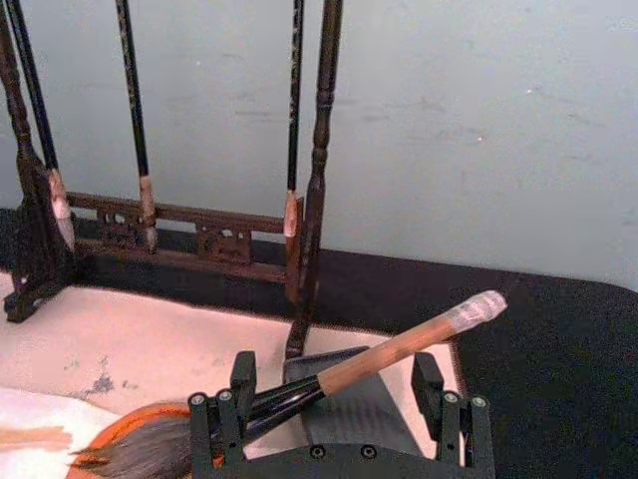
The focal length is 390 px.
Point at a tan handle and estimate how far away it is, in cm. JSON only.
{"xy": [483, 306], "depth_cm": 21.7}
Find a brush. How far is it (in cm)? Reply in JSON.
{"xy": [147, 444], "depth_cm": 24.1}
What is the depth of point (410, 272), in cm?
45.9
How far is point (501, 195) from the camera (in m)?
0.444
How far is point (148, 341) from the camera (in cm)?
33.3
